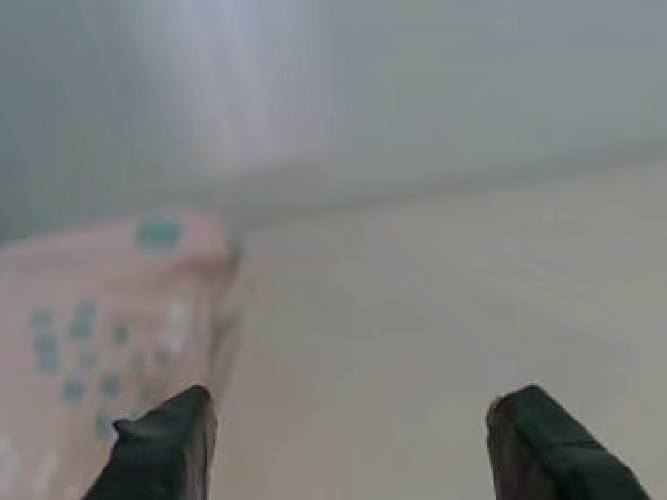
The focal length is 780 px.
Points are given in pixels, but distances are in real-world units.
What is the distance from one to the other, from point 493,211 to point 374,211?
0.135 m

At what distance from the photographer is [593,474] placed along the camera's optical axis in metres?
0.079

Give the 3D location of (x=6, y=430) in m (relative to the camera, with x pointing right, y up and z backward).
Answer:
(-0.150, -0.082, -0.339)

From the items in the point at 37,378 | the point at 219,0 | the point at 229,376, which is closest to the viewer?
the point at 37,378

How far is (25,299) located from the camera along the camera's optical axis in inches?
17.14

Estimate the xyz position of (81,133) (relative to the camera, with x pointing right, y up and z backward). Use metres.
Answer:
(-0.290, 0.134, -0.886)

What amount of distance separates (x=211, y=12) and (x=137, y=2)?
3.23 inches

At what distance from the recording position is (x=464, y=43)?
824 millimetres

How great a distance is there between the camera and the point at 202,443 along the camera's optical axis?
92 mm

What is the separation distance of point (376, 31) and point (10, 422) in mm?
605

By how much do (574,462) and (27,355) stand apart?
1.174 feet

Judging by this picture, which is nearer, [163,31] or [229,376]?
[229,376]

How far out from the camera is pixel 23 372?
1.229 feet

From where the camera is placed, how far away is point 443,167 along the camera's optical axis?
33.92 inches

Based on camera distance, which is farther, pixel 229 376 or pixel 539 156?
pixel 539 156

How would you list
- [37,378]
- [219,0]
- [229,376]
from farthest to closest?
[219,0], [229,376], [37,378]

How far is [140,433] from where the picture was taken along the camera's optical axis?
8.3 centimetres

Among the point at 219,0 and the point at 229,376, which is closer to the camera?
the point at 229,376

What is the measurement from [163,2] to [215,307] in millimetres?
424

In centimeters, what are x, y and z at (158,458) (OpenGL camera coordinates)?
(-1.8, -2.2, -7.8)

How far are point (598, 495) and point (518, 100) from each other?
797 millimetres

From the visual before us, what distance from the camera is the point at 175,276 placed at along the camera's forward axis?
1.739ft

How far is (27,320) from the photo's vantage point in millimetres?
415
